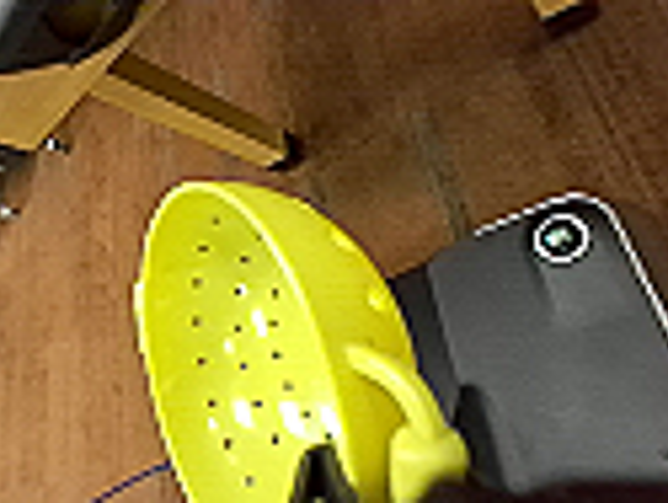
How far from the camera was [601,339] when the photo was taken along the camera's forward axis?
20.42 inches

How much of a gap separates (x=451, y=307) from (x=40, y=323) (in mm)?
2206

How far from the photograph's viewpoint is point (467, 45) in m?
0.991

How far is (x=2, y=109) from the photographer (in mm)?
605

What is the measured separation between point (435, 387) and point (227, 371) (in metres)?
0.439

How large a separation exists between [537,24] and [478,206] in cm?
34.7

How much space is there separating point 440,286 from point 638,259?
0.684ft

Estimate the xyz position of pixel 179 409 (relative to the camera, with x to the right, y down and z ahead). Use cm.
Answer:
(-6.7, 6.8, 20.5)

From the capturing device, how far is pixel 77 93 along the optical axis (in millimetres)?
617

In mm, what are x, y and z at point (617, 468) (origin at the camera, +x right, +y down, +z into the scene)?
(277, 213, 488)

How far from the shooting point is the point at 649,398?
0.494 m

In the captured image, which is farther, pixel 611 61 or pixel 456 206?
pixel 456 206

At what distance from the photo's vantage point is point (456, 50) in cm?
100.6

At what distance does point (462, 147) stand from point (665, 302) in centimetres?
53.2

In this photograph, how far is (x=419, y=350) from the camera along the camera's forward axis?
63.0cm

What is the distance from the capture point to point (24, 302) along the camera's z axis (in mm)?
2370

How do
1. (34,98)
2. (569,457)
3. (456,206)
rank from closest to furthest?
(569,457) < (34,98) < (456,206)

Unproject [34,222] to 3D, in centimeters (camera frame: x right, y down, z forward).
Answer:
(-159.1, -15.7, 248.8)

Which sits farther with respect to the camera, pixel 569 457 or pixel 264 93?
pixel 264 93

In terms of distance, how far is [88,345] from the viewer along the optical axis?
1.825 m

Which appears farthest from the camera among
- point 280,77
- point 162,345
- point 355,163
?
point 280,77

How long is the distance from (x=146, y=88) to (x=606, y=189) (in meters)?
0.805

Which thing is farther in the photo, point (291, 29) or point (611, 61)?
point (291, 29)
